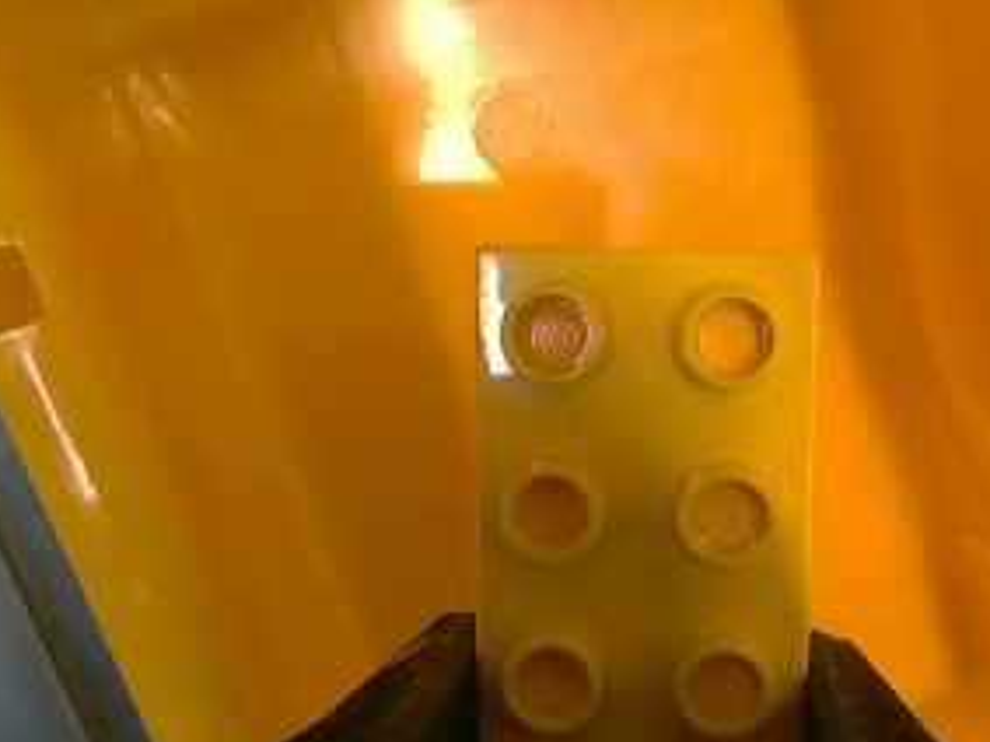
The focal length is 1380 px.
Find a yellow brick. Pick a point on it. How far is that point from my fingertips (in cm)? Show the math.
Where the fingertips would meet: pixel (643, 660), depth ≈ 14.9 cm
Yellow brick: pixel (641, 372), depth ≈ 12.7 cm
Forward = object depth - fingertip depth = 12.7 - 14.9 = -2.2 cm
Right of the fingertips ≈ 0.1 cm
Down from the fingertips ≈ -2.9 cm
Total distance = sqrt(forward^2 + right^2 + down^2) = sqrt((-2.2)^2 + 0.1^2 + (-2.9)^2) = 3.6 cm
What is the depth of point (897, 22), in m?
0.19
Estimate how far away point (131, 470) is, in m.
0.14
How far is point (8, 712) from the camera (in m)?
0.22
